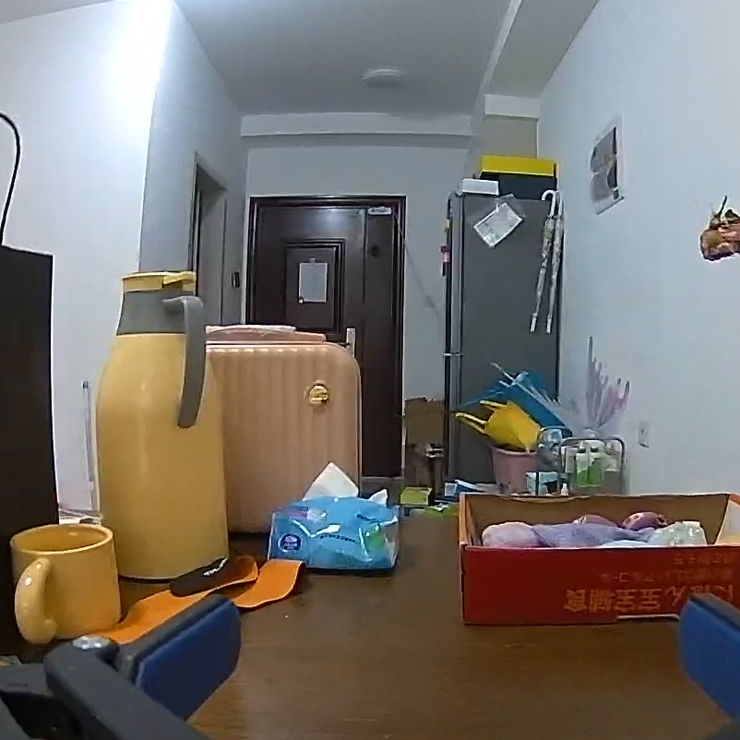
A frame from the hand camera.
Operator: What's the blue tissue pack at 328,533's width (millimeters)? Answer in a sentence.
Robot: To fit around the blue tissue pack at 328,533, the fingers should spread 78 millimetres.
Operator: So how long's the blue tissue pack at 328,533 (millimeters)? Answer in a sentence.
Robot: The overall length of the blue tissue pack at 328,533 works out to 135 millimetres.
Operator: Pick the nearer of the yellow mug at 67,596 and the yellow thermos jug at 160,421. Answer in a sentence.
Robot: Between the yellow mug at 67,596 and the yellow thermos jug at 160,421, the one more in the foreground is the yellow mug.
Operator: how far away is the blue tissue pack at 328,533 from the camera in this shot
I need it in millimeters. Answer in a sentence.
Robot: From where the picture was taken, the blue tissue pack at 328,533 is about 706 millimetres away.
